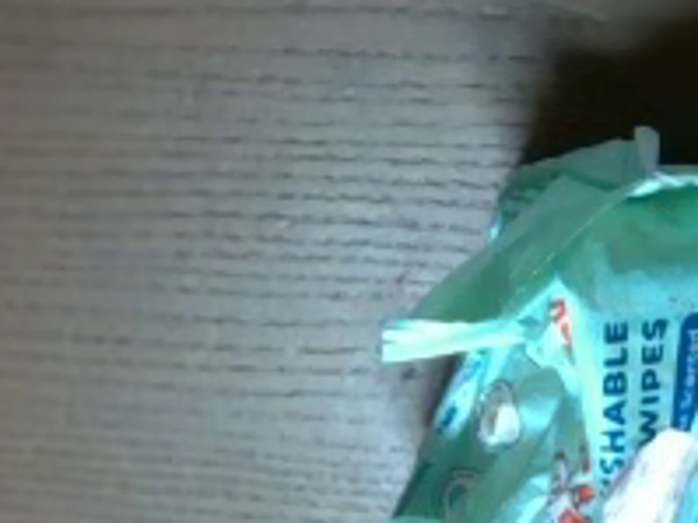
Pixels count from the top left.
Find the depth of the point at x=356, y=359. roughly 21.9 cm
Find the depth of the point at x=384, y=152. roughly 20.1 cm
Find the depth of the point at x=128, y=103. roughly 21.1 cm
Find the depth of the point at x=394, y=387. roughly 21.9 cm
